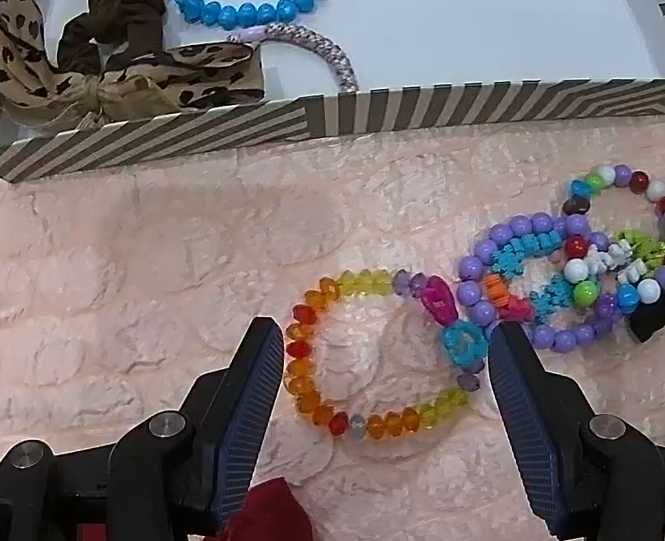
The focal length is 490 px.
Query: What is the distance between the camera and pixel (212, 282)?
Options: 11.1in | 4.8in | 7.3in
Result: 7.3in
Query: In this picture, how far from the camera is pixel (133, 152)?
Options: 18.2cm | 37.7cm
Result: 18.2cm
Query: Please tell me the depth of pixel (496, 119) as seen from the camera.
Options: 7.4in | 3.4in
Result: 7.4in
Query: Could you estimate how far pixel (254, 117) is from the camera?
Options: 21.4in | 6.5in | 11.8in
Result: 6.5in
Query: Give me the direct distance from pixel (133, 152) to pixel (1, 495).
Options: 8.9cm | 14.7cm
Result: 14.7cm
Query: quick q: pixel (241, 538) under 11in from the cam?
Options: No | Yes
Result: Yes
